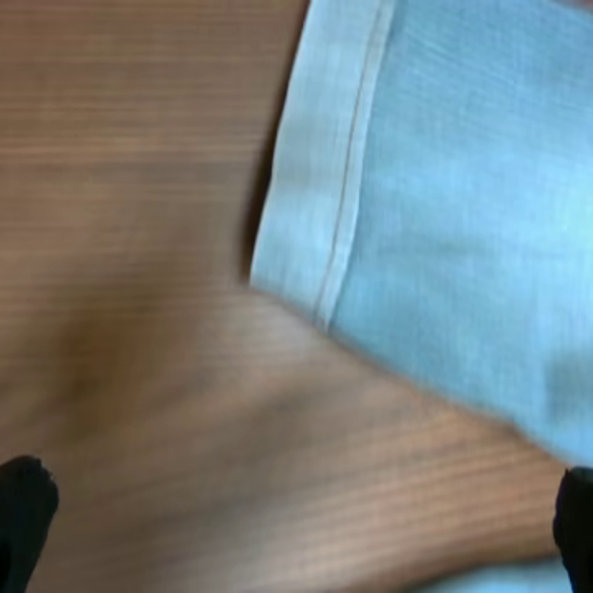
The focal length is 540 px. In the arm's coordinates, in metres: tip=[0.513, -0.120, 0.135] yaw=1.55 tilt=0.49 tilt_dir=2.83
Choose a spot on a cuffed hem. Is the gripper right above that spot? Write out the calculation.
Cuffed hem: pixel (300, 257)
Where the gripper would land: (254, 381)
Offset right in the picture: about 0.020 m
Offset up in the picture: about 0.053 m
Picture right, in the arm's axes = (cos(yaw), sin(yaw)) = (cos(1.55), sin(1.55)) = (0.021, 1.000)
Picture up, in the arm's axes = (-sin(yaw), cos(yaw)) = (-1.000, 0.021)
Move = offset right * picture right + offset up * picture up = 0.020 * (0.021, 1.000) + 0.053 * (-1.000, 0.021) = (-0.053, 0.021) m
Target = tip + move = (0.513, -0.120) + (-0.053, 0.021) = (0.460, -0.099) m
Distance to move = sqrt((-0.053)^2 + 0.021^2) = 0.057 m
Lined up (within 0.02 m)? 0.057 >= 0.02, so no
